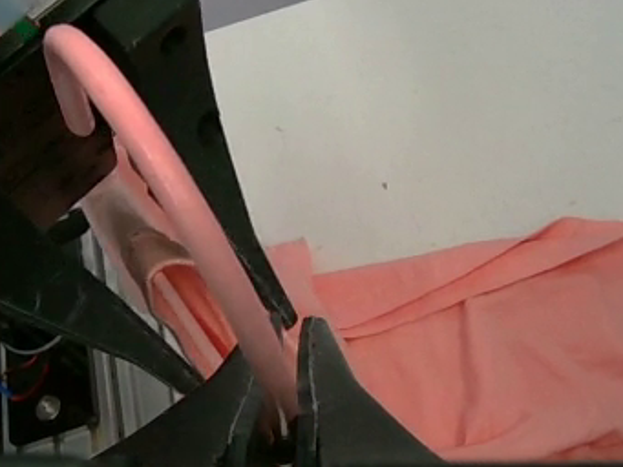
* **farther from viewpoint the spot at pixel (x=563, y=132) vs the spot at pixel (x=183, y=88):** the spot at pixel (x=563, y=132)
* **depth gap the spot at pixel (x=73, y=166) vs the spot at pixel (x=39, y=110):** 3.6 centimeters
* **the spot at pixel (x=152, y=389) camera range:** 56.2 centimeters
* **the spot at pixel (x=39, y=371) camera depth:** 57.0 centimeters
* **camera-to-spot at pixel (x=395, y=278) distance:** 56.0 centimeters
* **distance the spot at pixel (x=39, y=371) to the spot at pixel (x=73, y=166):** 41.5 centimeters
